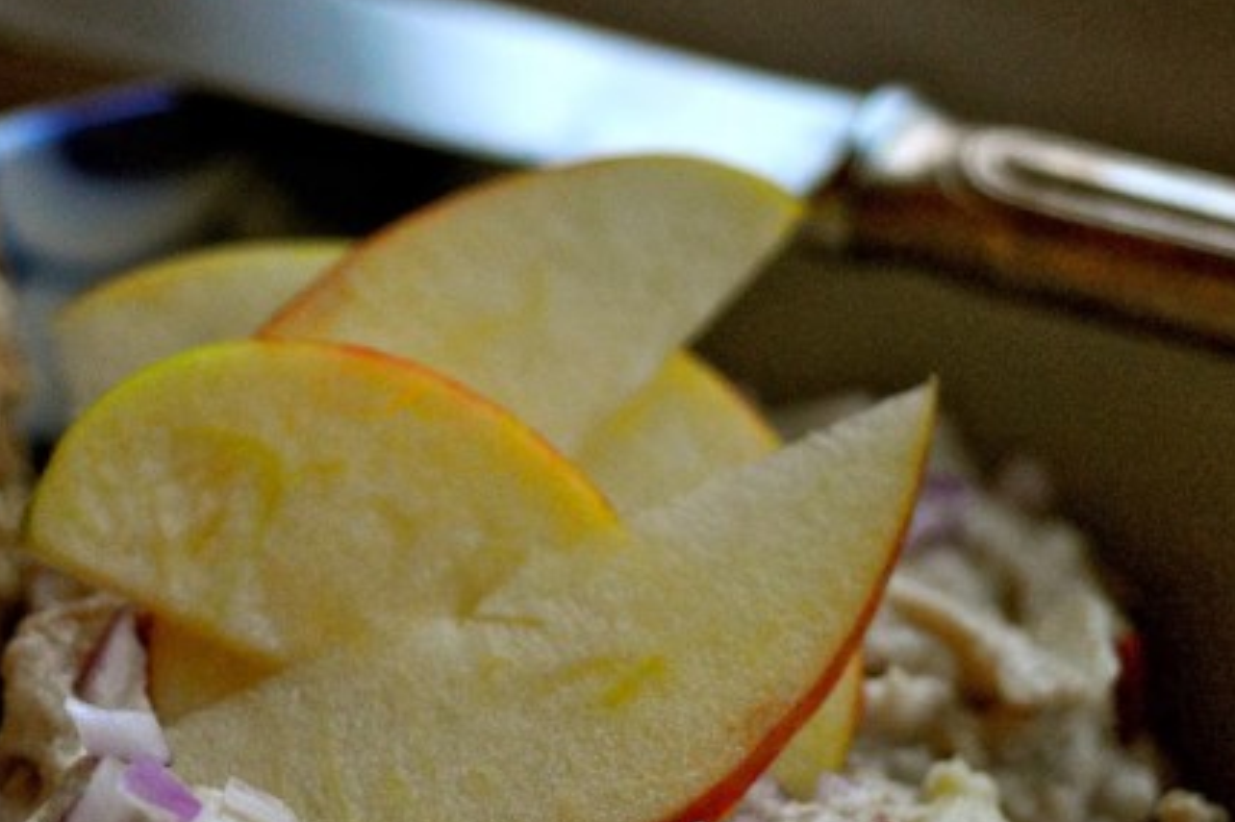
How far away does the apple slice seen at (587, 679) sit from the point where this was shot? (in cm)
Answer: 24.5 cm
